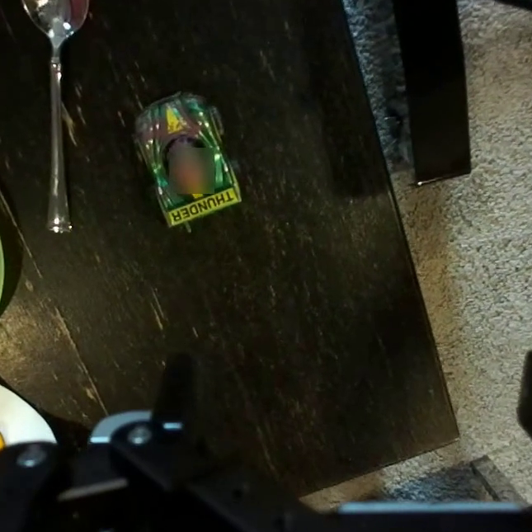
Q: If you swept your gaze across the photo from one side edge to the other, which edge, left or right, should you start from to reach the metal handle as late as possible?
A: right
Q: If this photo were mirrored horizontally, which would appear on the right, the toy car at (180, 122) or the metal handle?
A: the metal handle
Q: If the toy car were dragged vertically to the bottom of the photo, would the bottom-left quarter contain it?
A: yes
